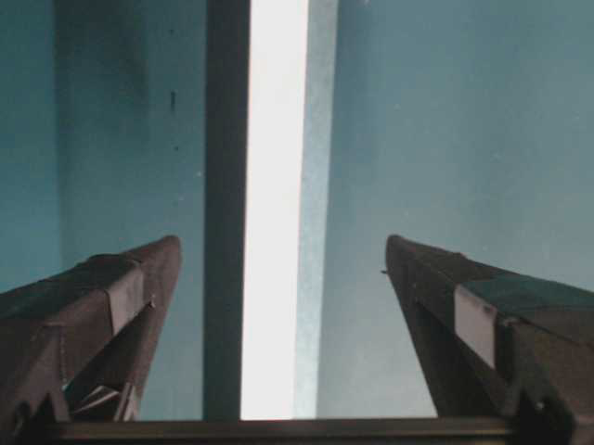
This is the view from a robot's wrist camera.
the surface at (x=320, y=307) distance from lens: 20.6 centimeters
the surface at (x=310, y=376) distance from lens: 20.8 centimeters
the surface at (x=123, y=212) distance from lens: 19.7 centimeters
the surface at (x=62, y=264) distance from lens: 19.9 centimeters
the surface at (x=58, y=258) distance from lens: 19.9 centimeters
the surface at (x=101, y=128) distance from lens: 19.2 centimeters
